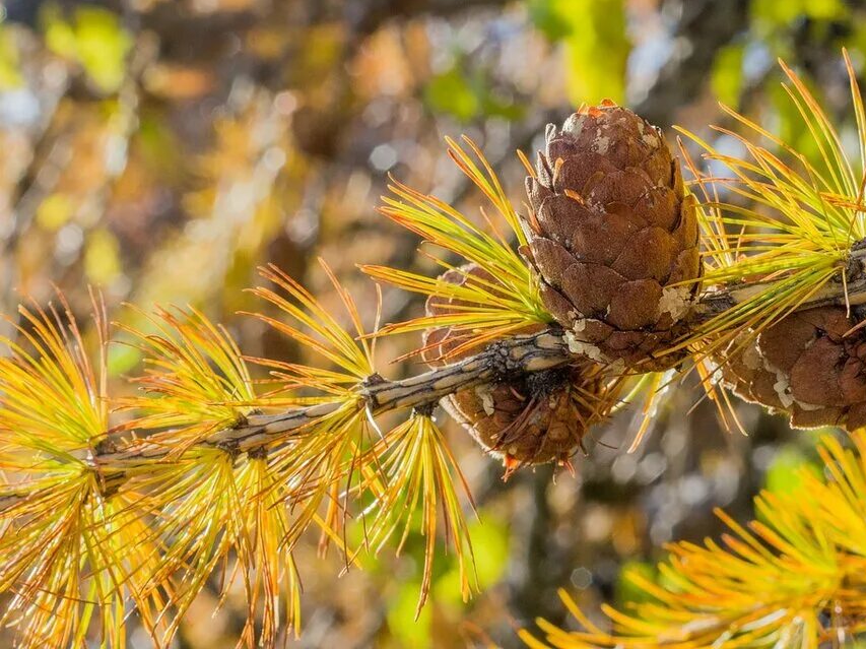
Compared to 1 cm, is the upright larch cone near 611,235 wider? Return a boolean.
True
length the upright larch cone near 611,235 please
In centimetres, please. Digits only.
3.4
How far off is the upright larch cone near 611,235 from whoever took this picture in centimetres? Digits only.
22.7
